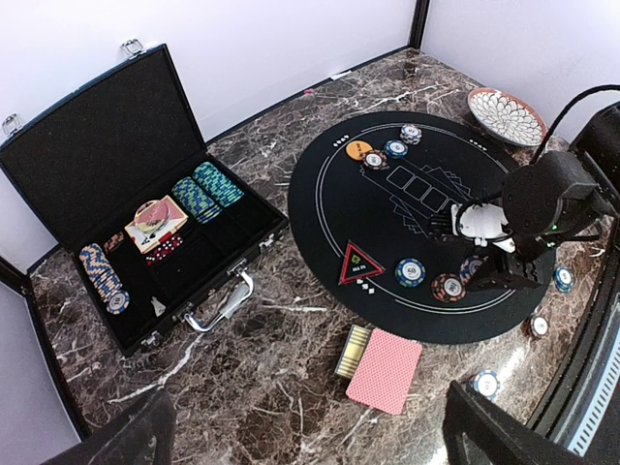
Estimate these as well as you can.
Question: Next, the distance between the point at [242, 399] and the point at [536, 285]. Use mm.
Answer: 370 millimetres.

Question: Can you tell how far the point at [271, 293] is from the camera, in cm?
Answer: 44.6 centimetres.

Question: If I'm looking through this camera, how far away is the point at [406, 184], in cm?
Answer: 54.4 centimetres.

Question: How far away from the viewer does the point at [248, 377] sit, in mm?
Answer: 383 millimetres.

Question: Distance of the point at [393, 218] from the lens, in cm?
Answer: 50.6 centimetres.

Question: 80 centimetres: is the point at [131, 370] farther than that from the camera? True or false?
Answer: False.

